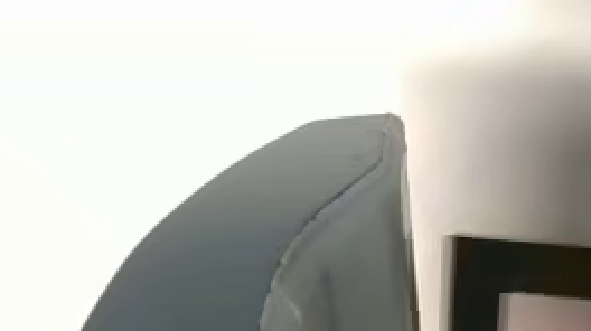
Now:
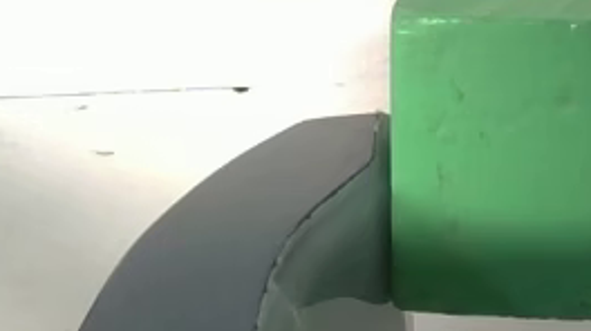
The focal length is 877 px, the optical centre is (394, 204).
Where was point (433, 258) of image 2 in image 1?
out of view
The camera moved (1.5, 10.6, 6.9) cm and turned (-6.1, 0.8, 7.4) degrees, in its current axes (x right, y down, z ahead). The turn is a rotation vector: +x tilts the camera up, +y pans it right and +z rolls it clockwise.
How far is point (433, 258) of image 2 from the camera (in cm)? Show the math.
Match in image 1: out of view, so can't triangulate
Depth ≈ 10.7 cm
